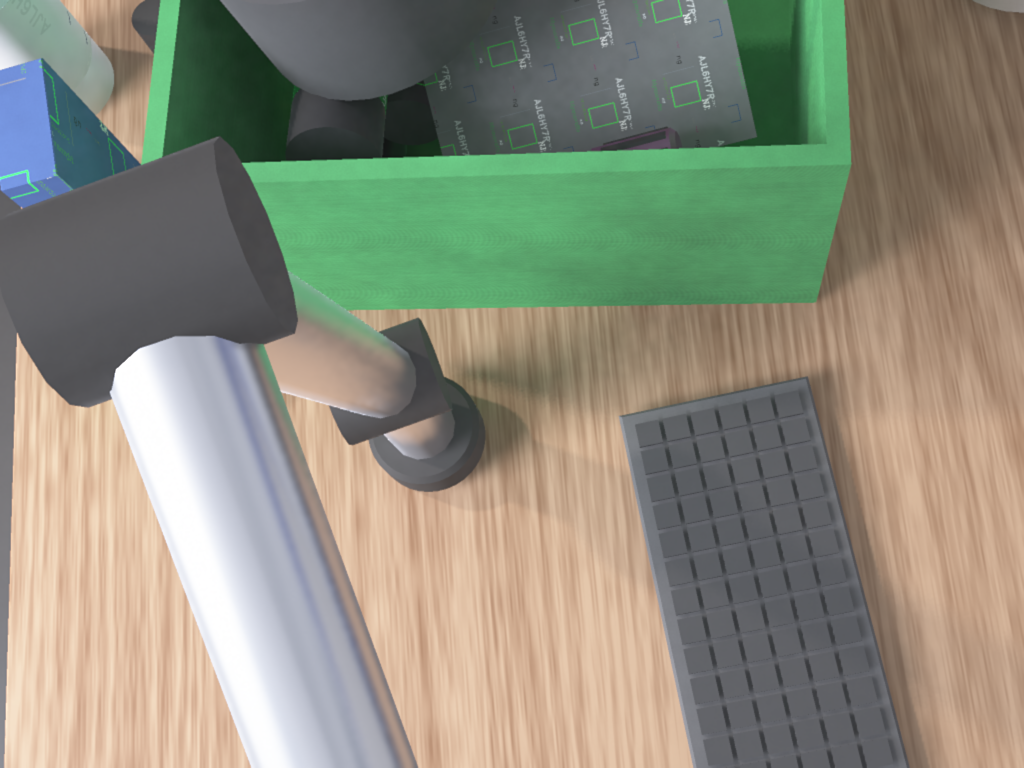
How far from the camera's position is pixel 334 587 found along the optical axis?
371mm

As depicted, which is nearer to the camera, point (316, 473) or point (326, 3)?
point (326, 3)

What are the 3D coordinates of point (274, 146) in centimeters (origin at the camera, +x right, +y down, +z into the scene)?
(-17.4, -17.4, 96.2)

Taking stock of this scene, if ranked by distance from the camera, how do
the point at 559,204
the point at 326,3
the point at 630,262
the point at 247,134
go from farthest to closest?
the point at 247,134 > the point at 630,262 > the point at 559,204 > the point at 326,3

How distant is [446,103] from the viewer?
34.12 inches

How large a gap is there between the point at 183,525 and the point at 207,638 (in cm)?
3.5

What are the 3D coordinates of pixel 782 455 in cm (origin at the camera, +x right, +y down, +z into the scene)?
(17.9, 4.7, 86.6)

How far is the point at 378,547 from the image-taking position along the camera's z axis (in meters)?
0.90

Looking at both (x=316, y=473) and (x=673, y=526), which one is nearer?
(x=673, y=526)

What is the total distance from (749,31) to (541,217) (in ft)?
0.97

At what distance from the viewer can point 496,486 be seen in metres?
0.90

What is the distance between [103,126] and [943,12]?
0.61 m

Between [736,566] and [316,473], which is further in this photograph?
[316,473]

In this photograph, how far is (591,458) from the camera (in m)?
0.90

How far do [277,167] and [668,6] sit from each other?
0.28 meters

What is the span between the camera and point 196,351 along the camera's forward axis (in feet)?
1.16

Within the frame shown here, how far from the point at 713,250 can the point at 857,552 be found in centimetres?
22.1

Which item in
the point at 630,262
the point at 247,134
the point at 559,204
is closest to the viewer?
the point at 559,204

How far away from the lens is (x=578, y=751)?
848 mm

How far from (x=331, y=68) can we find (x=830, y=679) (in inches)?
19.09

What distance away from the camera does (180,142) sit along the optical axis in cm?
78.5

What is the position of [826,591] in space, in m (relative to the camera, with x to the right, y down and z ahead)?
(0.201, 0.133, 0.838)

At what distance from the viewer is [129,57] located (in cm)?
104.2
